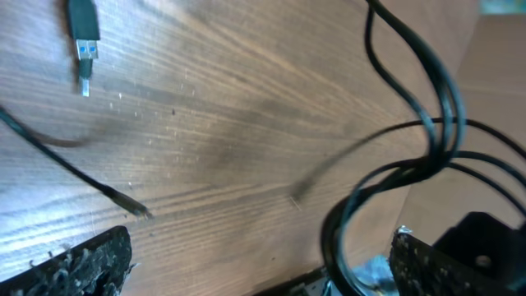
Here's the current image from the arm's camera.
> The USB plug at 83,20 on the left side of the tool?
Yes
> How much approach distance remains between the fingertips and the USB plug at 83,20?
Approximately 12.4 cm
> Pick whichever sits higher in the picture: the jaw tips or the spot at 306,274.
The jaw tips
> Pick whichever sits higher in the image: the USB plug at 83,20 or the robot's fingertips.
The USB plug at 83,20
